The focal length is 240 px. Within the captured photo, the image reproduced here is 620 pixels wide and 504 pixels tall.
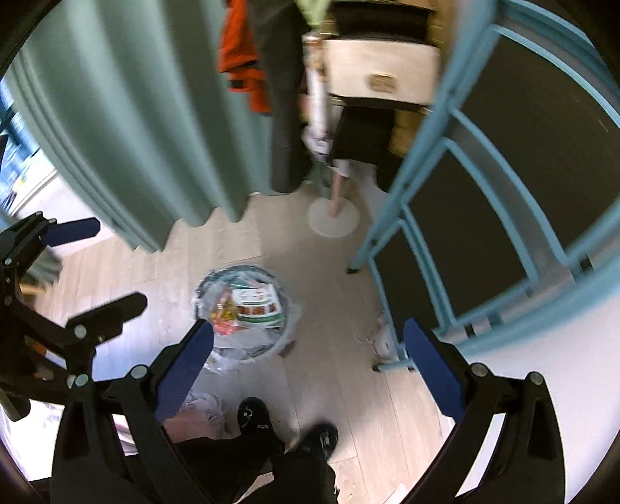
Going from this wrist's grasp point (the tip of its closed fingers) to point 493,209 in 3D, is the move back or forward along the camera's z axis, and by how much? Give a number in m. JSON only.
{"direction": "forward", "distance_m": 0.124}

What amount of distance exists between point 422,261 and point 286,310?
0.31m

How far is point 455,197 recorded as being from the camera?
0.33m

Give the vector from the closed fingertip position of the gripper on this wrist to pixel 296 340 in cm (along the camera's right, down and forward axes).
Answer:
(-4.2, 24.5, 63.7)

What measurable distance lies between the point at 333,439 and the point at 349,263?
63.3 centimetres

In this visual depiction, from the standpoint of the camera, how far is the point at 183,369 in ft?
0.26

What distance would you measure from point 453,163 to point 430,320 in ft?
0.98

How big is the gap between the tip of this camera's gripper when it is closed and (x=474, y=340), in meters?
0.32

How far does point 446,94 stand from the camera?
9.97 inches

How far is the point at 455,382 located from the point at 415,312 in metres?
0.45

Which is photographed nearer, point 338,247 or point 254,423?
point 254,423

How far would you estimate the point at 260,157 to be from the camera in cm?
84.0

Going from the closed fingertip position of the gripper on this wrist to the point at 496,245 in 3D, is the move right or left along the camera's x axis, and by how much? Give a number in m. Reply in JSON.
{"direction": "right", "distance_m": 0.262}

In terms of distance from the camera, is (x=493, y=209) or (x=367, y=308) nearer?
(x=493, y=209)

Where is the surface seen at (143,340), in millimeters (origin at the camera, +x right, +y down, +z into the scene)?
(-653, 332, 728)

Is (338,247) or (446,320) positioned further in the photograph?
(338,247)

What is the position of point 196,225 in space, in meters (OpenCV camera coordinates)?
(-0.488, -0.138, 0.944)

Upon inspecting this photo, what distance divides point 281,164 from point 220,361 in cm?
52.7

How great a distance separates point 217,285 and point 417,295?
461mm

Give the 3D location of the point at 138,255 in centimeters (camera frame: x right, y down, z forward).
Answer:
(-80.3, -0.5, 90.7)

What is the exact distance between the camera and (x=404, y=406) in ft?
2.12

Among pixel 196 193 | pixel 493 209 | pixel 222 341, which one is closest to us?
pixel 493 209

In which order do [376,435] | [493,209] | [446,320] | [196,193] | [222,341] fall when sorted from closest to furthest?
1. [493,209]
2. [446,320]
3. [222,341]
4. [376,435]
5. [196,193]

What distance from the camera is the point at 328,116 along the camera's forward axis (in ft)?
1.49

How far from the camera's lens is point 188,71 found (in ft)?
1.38

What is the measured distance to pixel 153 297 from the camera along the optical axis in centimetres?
81.7

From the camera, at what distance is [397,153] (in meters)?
0.50
